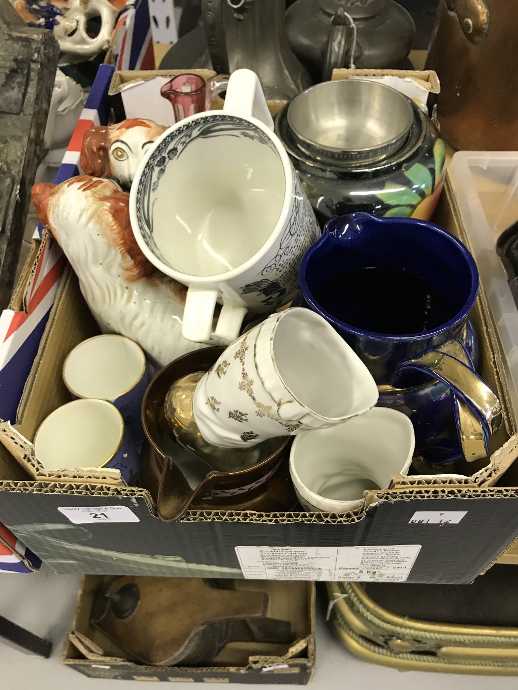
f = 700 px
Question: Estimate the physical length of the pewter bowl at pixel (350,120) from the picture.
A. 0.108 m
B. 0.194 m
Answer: A. 0.108 m

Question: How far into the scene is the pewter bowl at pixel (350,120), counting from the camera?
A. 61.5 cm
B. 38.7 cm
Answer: A. 61.5 cm

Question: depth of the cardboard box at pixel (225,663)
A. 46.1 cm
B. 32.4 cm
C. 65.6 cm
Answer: C. 65.6 cm

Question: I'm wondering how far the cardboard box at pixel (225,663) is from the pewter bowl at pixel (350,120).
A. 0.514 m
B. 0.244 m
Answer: A. 0.514 m

